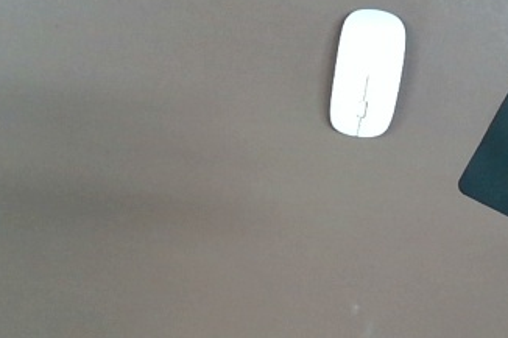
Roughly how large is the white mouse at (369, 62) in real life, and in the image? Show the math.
Real size ≈ 11.1 cm
Edge pixels: (359, 135), (377, 10)
Size in pixels = √((377 - 359)² + (135 - 10)²) = 126 px
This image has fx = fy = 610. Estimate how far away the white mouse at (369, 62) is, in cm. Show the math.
Distance = focal length × real size / size in pixels = 610 × 11.1 / 126 = 53.7 cm
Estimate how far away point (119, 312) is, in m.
0.596
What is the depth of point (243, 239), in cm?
58.0
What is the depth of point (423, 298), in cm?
59.4
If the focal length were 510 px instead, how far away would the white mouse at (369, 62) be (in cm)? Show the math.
Distance = focal length × real size / size in pixels = 510 × 11.1 / 126 = 44.9 cm
